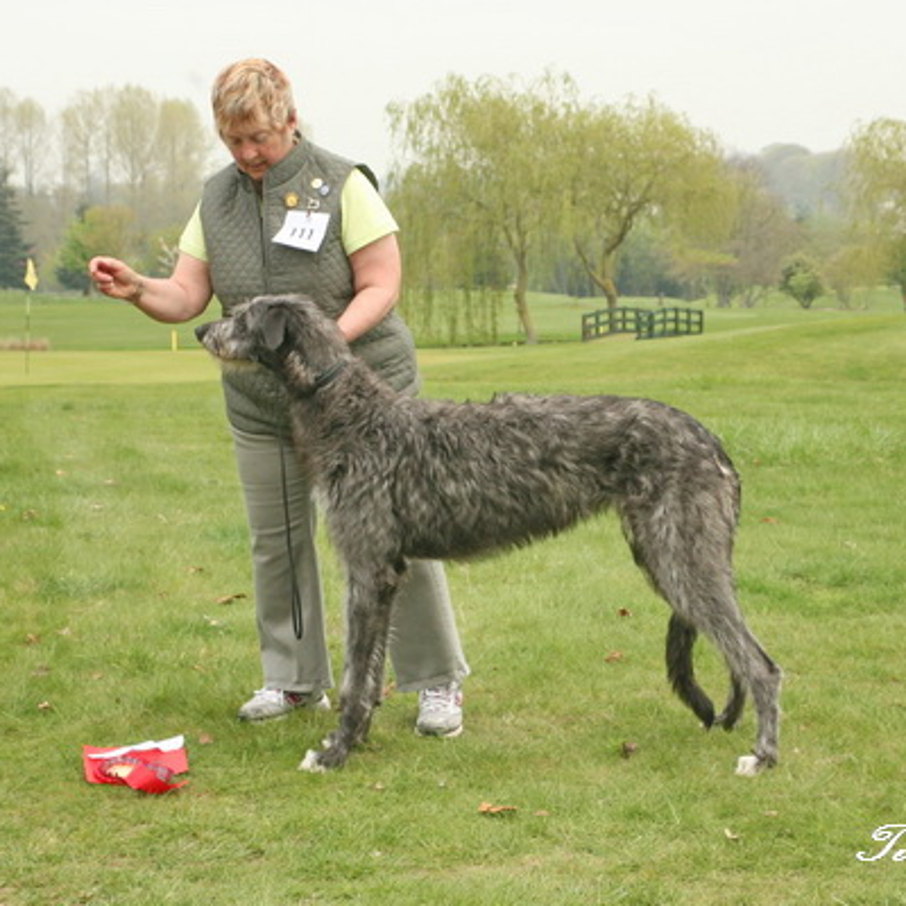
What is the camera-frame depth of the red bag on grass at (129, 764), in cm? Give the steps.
Edges: (83, 774), (188, 763)
Physical size across the view ~ 40.2 cm
Apparent size = sqrt((188 - 83)**2 + (774 - 763)**2) = 106 px
Focal length ~ 1300 px
Distance from the camera = focal length * physical size / apparent size = 1300 * 40.2 / 106 = 493.0 cm
